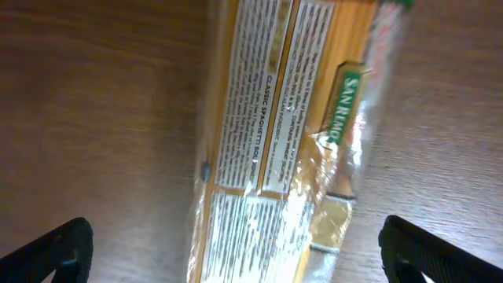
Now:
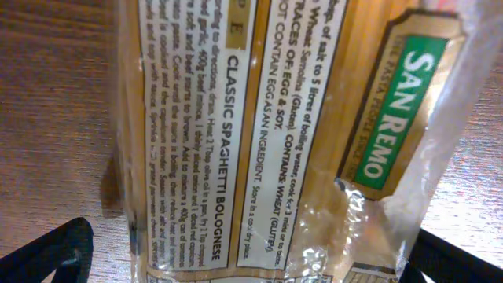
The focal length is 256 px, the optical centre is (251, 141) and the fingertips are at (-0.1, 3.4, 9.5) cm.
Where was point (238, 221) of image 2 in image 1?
[264, 161]
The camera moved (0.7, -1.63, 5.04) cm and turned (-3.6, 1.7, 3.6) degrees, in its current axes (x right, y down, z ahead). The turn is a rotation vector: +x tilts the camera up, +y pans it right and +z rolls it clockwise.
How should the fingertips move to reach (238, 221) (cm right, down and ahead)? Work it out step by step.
Match in image 1: (264, 161)
Lens distortion: small
Corrected for the turn = (264, 161) rotated by (3.6, -1.7, -3.6) degrees = (257, 144)
Shift in y = 144 − 221 = -77 px
Pixels from centre = 144 − 141 = 3 px
Depth = (focal length × move down − pixels from centre × move ahead) ÷ shift = (256 × (-1.63) − 3 × 5.04) ÷ (-77) = (-417.28 − 15.12) ÷ (-77) = -432.4 ÷ (-77) = 5.6 cm
Right of the camera = (x − centre x) × depth ÷ focal length = (238 − 251) × 5.6 ÷ 256 = -0.3 cm
Down from the camera = (y − centre y) × depth ÷ focal length = (221 − 141) × 5.6 ÷ 256 = 1.8 cm
Offset = (right, down, depth) − fingertips = (-0.3, 1.8, 5.6) − (-0.1, 3.4, 9.5) = (-0.2, -1.6, -3.9) cm
Between the fingers? no
